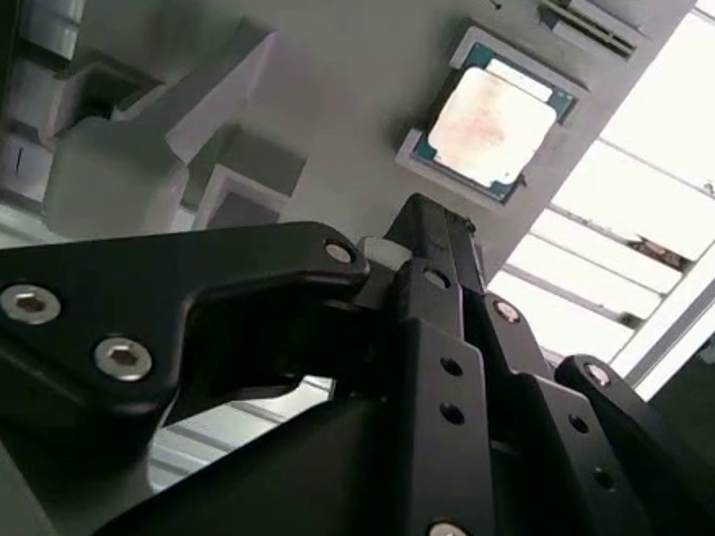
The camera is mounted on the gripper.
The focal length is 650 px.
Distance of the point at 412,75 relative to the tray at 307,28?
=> distance from the tray at 307,28 to the point at 412,75 is roughly 48 millimeters
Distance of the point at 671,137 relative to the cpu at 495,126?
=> distance from the cpu at 495,126 to the point at 671,137 is roughly 84 millimeters
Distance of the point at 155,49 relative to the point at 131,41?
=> distance from the point at 131,41 to the point at 155,49 is roughly 11 millimeters
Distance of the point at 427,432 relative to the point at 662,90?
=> distance from the point at 662,90 to the point at 427,432 is roughly 247 millimeters
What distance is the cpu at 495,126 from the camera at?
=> Looking through the camera, the cpu at 495,126 is about 265 millimeters away.
